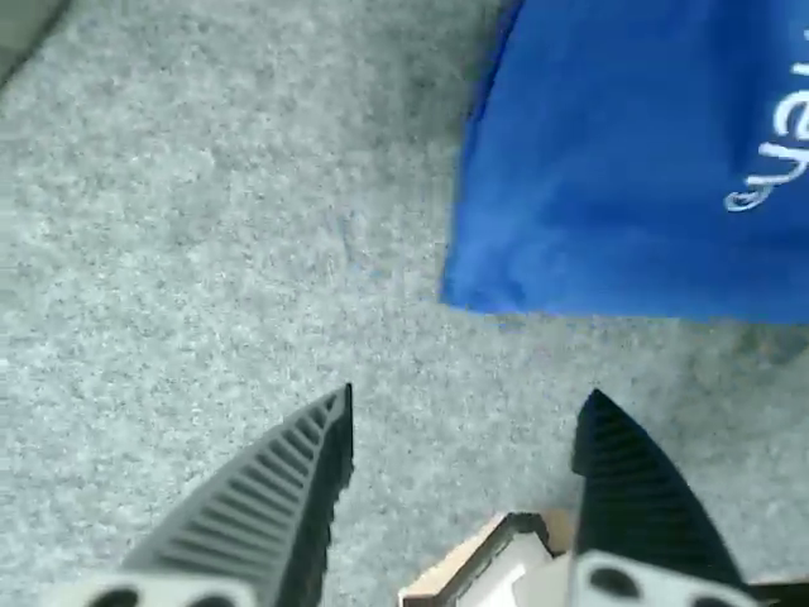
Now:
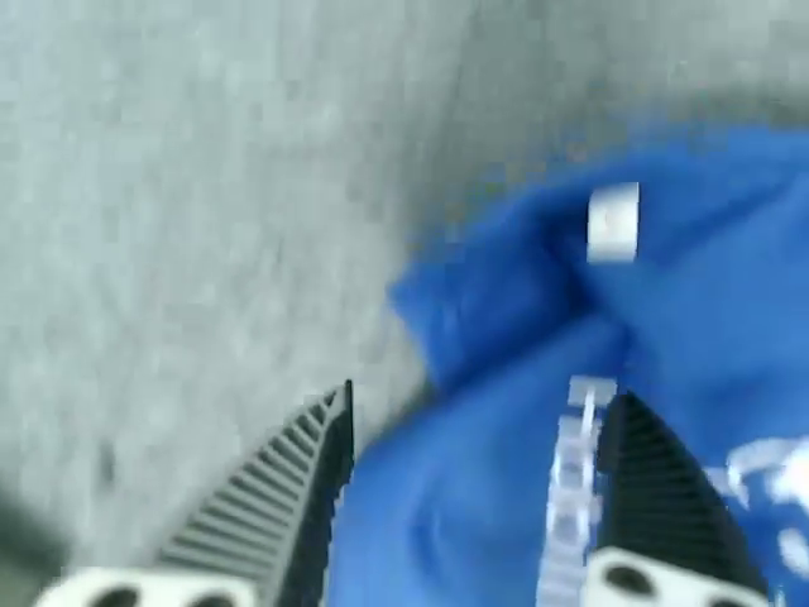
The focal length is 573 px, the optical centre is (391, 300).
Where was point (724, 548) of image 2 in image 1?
on the gripper
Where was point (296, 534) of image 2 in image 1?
on the gripper
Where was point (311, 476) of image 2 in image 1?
on the gripper
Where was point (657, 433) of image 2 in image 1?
on the gripper
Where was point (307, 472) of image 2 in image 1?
on the gripper
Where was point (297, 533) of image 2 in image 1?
on the gripper
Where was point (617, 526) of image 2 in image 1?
on the gripper
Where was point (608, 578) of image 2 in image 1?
on the gripper
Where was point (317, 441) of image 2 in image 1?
on the gripper
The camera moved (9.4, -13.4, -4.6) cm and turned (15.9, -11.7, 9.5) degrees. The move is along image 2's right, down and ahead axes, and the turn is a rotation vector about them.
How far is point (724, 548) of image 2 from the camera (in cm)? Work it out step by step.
Same point in image 1: it moves with the camera, so can't triangulate
Depth by eye ~ 8.2 cm
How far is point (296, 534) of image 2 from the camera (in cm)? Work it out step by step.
Same point in image 1: it moves with the camera, so can't triangulate
Depth by eye ~ 8.6 cm
